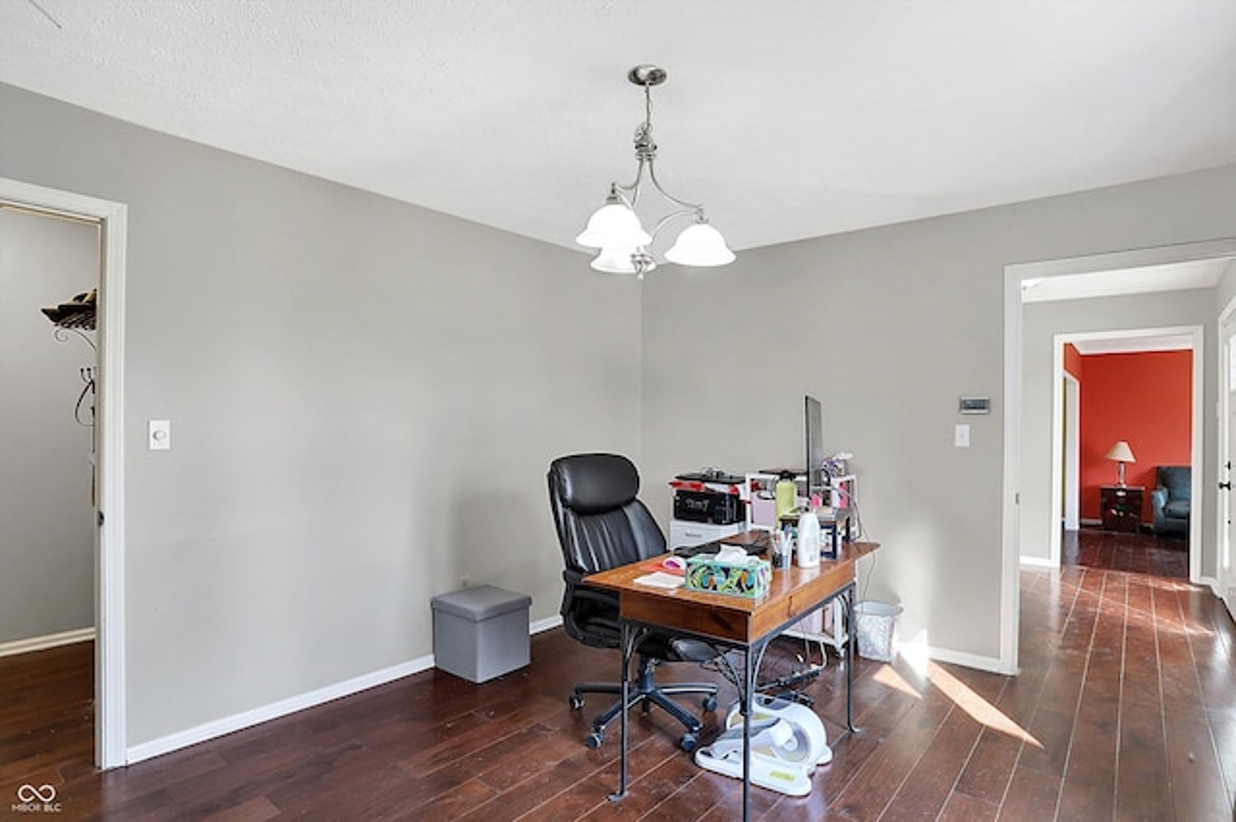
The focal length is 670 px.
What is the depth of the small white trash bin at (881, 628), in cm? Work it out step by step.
Edge pixels: (879, 601), (879, 662)
Physical span ≈ 33.2 cm
Span in pixels = 662 − 601 = 61 px
Distance = focal length × physical span / span in pixels = 670 × 33.2 / 61 = 364.7 cm
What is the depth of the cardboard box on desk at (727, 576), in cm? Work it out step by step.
Edge pixels: (686, 568), (771, 580)
Physical span ≈ 27.3 cm
Span in pixels = √((771 − 686)² + (580 − 568)²) = 86 px
Distance = focal length × physical span / span in pixels = 670 × 27.3 / 86 = 212.7 cm
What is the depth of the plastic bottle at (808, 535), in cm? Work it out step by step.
Edge pixels: (808, 508), (808, 569)
Physical span ≈ 22.8 cm
Span in pixels = 569 − 508 = 61 px
Distance = focal length × physical span / span in pixels = 670 × 22.8 / 61 = 250.4 cm
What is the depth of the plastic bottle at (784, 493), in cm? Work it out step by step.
Edge pixels: (784, 470), (783, 516)
Physical span ≈ 19.4 cm
Span in pixels = √((784 − 783)² + (516 − 470)²) = 46 px
Distance = focal length × physical span / span in pixels = 670 × 19.4 / 46 = 282.6 cm
